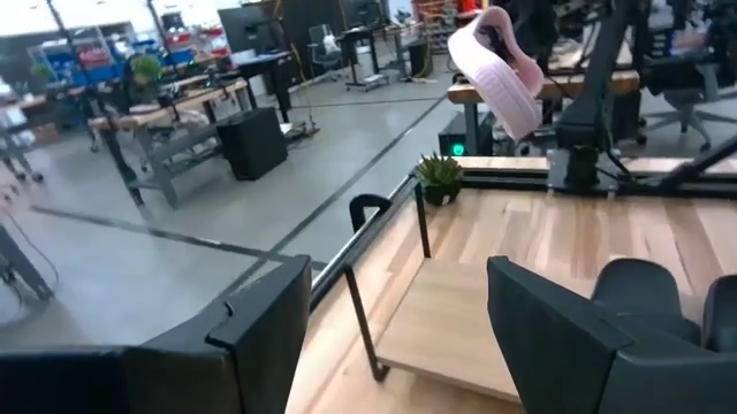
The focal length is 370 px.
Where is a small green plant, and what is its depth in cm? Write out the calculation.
Position in the image: (439, 168)
Endpoints: (417, 170), (460, 168)
Size in the image = √((460 - 417)² + (170 - 168)²) = 43 px
Real size ≈ 9.2 cm
Depth = focal length · real size / size in the image = 370 · 9.2 / 43 = 79.2 cm
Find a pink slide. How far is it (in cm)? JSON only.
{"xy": [508, 90], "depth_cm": 29.7}
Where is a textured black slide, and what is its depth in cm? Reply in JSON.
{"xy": [717, 306], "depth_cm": 38.0}
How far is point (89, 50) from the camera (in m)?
3.556
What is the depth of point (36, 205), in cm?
432.1
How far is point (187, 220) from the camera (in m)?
3.265
